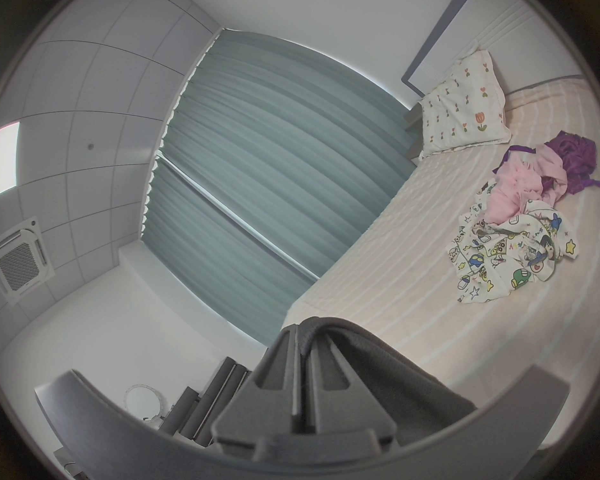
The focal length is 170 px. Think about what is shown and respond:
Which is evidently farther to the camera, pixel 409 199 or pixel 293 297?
pixel 293 297

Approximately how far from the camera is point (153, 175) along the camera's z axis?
173.9 centimetres

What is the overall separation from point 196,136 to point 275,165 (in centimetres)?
103.0

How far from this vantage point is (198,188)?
5.407ft

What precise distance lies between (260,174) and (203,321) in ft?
7.08

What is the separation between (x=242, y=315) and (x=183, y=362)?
1.06m

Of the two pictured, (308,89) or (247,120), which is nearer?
(308,89)

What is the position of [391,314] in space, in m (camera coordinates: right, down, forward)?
(0.281, 0.228, 0.443)

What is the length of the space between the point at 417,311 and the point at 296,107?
162.9 centimetres

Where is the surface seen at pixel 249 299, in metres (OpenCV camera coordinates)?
(-0.664, 0.776, 2.054)

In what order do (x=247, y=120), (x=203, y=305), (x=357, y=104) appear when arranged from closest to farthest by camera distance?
(x=357, y=104) < (x=247, y=120) < (x=203, y=305)

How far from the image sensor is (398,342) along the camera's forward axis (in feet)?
1.15

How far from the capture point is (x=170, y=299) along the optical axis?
1967 millimetres

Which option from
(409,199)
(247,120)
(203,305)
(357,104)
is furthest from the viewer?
(203,305)

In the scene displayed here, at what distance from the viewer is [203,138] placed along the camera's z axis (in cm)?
145.3

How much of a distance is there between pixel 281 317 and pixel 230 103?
2.54 meters

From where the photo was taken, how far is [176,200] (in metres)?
1.78

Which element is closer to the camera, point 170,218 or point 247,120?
point 247,120

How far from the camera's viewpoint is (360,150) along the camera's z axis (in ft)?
4.11

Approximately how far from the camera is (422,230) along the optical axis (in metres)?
0.56

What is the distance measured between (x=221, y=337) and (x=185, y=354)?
1.866 feet

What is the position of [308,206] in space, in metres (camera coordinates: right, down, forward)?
(0.075, -0.303, 1.500)

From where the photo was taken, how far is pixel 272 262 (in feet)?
5.82
